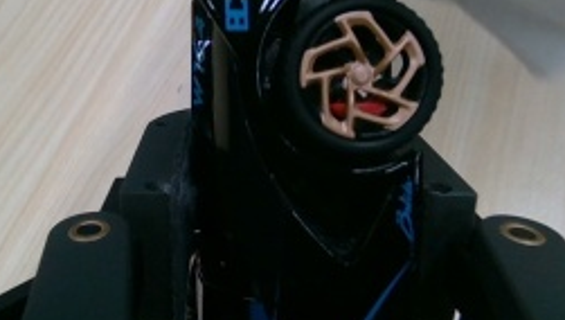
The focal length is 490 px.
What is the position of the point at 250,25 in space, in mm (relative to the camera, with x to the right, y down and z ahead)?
(-5, -20, 71)

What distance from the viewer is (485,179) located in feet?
0.586

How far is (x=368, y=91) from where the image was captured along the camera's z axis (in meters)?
0.071

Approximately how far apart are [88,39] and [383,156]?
0.187 metres

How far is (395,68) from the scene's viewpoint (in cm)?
7.2

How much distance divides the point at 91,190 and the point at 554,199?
166 millimetres

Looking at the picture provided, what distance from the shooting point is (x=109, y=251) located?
0.063m

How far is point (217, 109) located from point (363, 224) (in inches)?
1.13

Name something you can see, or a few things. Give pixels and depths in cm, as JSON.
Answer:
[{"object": "car", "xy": [300, 167], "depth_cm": 7.5}]

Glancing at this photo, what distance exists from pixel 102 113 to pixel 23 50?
6.0 cm

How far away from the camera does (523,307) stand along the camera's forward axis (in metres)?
0.060

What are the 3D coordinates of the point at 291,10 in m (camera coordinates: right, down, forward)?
(0.001, -0.022, 0.071)

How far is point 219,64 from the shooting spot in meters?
0.075

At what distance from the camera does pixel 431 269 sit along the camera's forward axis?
0.079 meters

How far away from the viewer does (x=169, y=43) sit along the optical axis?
213 mm

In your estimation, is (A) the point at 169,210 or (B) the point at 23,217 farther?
(B) the point at 23,217

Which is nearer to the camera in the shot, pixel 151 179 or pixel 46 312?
pixel 46 312

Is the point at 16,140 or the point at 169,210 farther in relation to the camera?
the point at 16,140
